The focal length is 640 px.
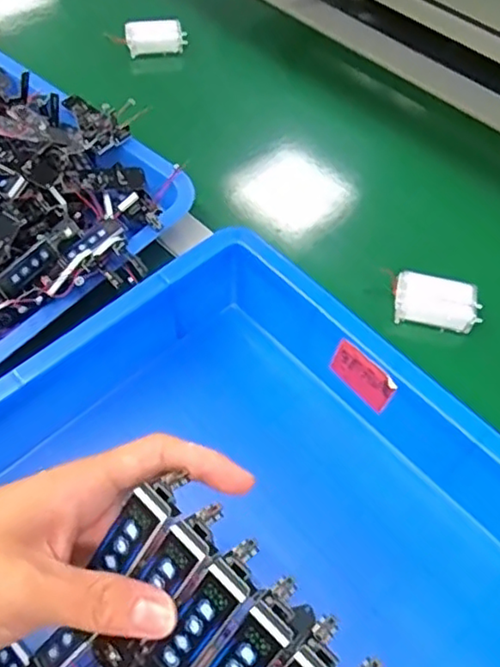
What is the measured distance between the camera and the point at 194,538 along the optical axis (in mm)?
244

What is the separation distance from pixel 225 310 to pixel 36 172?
0.172 m

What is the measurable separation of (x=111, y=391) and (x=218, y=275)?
0.110 metres

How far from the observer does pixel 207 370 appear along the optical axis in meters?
0.471

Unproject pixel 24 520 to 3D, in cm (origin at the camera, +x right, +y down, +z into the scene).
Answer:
(-8.5, 7.1, 24.0)

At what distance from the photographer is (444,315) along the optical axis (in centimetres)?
48.7

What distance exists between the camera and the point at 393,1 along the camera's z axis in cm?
75.8

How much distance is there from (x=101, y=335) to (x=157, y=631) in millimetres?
202

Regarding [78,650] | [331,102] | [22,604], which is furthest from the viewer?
[331,102]

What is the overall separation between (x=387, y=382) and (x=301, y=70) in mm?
682

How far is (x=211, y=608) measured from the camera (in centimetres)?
23.7

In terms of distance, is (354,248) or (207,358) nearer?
(207,358)

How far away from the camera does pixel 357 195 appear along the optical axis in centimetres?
101.3

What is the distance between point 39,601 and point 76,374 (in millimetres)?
184

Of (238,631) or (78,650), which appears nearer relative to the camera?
(238,631)

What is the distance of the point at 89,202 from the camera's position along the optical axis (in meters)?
0.507

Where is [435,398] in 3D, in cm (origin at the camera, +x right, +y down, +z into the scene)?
(10.8, 3.7, 37.6)

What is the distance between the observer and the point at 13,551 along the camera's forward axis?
234mm

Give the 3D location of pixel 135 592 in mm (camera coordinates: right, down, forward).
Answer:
(-43, 97, 242)

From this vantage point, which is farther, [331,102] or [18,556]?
[331,102]

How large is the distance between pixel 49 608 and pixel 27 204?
0.307 metres

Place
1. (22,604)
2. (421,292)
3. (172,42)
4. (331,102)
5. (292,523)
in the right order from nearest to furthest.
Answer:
(22,604) < (292,523) < (421,292) < (172,42) < (331,102)

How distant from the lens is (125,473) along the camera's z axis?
0.865ft
